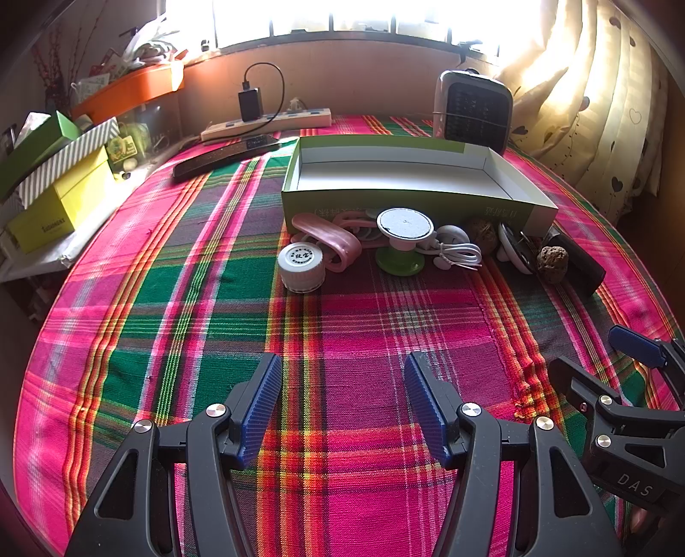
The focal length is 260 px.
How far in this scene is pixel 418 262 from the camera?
0.537 ft

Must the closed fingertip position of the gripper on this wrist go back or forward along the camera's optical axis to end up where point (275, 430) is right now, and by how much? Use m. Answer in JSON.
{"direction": "back", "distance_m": 0.027}

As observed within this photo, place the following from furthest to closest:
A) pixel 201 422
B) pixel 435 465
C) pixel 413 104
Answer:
pixel 413 104, pixel 435 465, pixel 201 422

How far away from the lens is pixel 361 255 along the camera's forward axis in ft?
0.579

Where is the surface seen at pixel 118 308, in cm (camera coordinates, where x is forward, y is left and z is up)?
(14.7, 17.0, -1.3)

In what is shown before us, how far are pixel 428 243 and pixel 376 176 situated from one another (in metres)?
0.129

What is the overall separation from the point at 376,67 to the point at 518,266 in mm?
564

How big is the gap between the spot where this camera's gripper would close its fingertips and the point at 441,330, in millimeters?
56

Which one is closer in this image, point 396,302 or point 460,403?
point 460,403

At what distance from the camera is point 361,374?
4.79 inches

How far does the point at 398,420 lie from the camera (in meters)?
0.106

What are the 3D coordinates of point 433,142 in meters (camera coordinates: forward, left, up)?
(0.265, -0.108, 0.177)

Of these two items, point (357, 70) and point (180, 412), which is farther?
point (357, 70)

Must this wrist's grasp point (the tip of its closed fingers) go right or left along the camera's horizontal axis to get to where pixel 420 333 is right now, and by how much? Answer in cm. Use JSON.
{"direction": "right", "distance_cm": 4.2}

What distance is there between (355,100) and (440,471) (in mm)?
660

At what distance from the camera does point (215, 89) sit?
441 mm

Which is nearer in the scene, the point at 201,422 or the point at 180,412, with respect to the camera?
the point at 201,422

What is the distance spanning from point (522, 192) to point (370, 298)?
218 mm

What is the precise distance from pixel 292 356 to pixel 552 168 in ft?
2.766

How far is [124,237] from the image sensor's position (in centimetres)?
20.8

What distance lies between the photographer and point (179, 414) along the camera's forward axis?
10.4 centimetres

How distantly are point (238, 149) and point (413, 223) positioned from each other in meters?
0.299

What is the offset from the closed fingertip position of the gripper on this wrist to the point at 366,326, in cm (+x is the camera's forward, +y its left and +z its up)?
(0.9, -1.3, 1.6)

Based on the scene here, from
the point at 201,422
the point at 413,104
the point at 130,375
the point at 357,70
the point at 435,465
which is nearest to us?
the point at 201,422

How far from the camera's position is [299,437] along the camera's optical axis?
0.102 m

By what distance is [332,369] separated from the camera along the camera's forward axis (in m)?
0.124

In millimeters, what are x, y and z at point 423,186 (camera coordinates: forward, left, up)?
(244, -82, 107)
